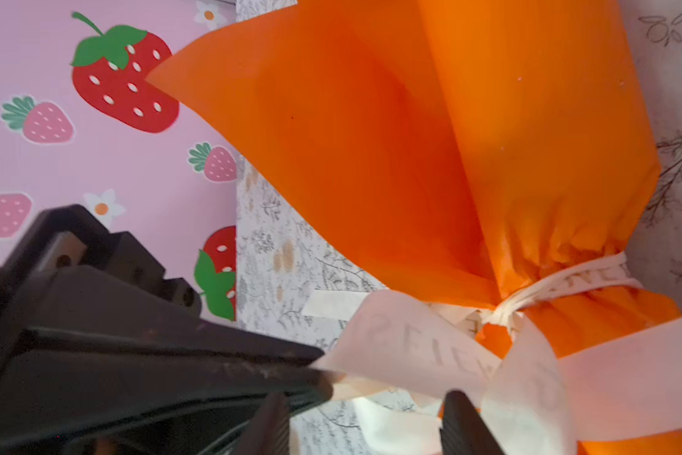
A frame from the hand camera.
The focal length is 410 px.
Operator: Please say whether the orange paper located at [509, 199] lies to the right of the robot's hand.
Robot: Yes.
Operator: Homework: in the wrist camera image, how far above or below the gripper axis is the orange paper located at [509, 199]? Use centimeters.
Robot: Up: 1.0 centimeters.
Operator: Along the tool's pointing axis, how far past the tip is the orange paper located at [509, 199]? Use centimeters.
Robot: Roughly 7.7 centimeters.
